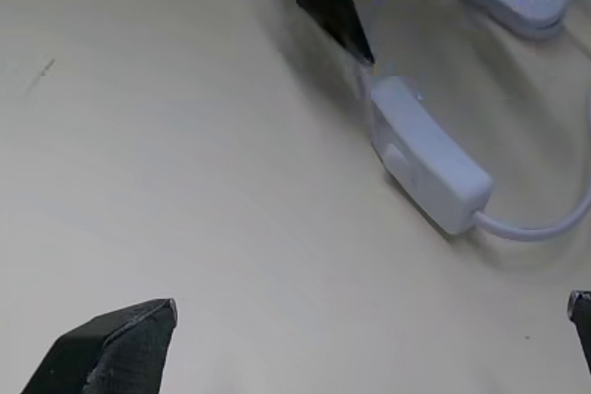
Tell me if the switch is wider than 0.059 m. Return a boolean.
False

